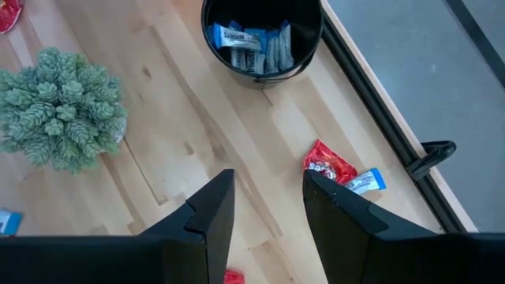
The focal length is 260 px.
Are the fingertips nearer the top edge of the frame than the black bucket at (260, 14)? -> No.
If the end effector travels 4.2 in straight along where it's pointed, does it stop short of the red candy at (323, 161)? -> yes
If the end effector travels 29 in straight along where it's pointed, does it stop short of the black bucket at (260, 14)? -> no
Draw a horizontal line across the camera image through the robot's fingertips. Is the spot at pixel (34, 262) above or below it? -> In the camera image, the spot at pixel (34, 262) is below the robot's fingertips.
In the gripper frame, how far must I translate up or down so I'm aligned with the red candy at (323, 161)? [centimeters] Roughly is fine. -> Shift 11 cm down.
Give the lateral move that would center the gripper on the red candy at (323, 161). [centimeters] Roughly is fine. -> Maybe 10 cm to the right.
